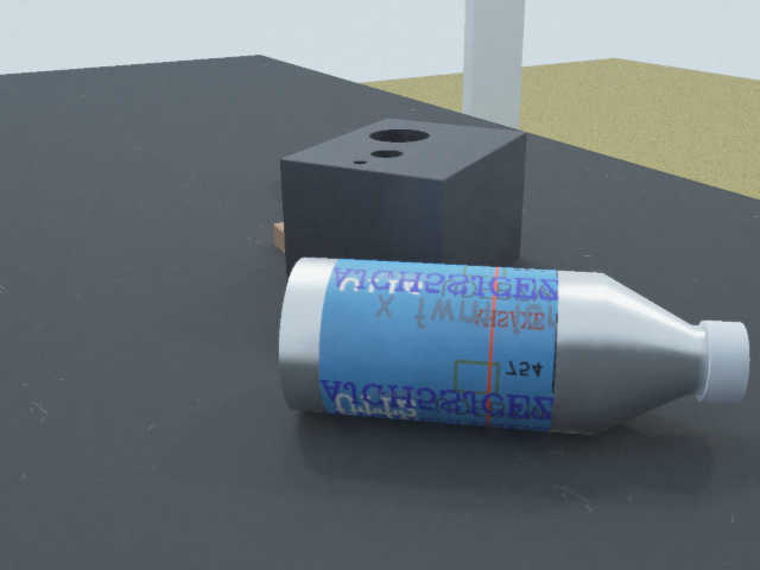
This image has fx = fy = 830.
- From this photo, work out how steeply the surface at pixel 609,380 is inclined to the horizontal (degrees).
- about 82 degrees
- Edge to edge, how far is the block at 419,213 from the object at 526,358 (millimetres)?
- about 43 millimetres
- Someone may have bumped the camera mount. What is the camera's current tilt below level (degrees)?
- about 23 degrees
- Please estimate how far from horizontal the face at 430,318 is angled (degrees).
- about 47 degrees
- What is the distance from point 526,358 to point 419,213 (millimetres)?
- about 119 millimetres
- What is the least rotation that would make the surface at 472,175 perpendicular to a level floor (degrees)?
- about 0 degrees
